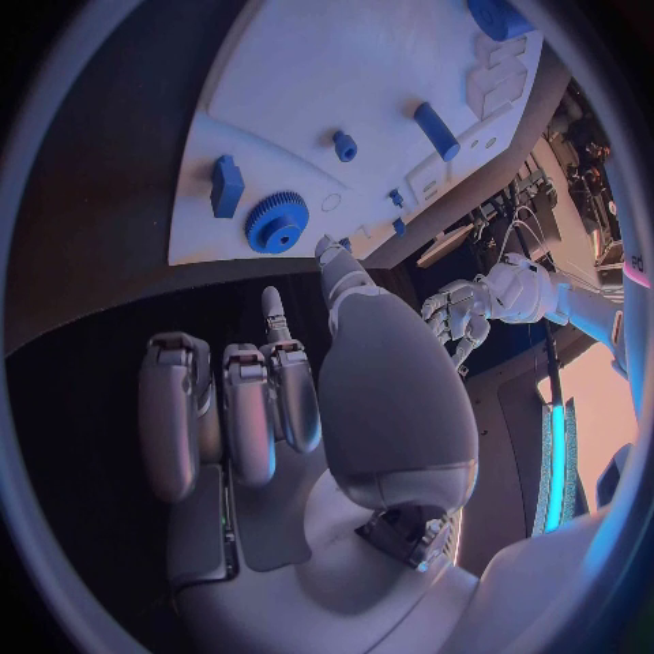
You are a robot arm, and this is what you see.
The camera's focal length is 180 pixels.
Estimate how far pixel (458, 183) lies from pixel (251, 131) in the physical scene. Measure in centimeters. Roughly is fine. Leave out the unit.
38

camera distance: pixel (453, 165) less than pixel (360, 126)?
no

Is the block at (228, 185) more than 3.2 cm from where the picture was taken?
yes

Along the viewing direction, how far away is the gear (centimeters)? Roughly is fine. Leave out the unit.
15

